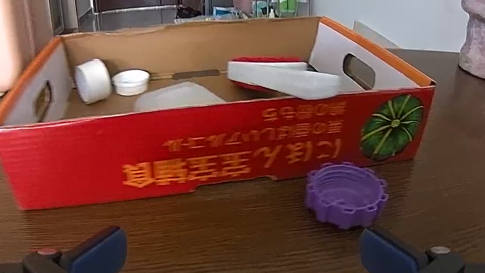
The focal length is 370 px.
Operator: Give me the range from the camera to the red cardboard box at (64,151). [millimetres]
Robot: The red cardboard box at (64,151) sits about 211 millimetres away.
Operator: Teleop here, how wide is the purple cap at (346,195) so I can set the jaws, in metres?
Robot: Somewhere near 0.052 metres.
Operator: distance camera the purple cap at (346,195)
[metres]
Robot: 0.227 metres, roughly.
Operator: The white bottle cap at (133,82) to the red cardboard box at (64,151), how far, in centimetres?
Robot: Roughly 19.8 centimetres in a straight line.
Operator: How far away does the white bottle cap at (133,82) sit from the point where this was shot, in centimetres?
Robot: Its depth is about 39.6 centimetres.
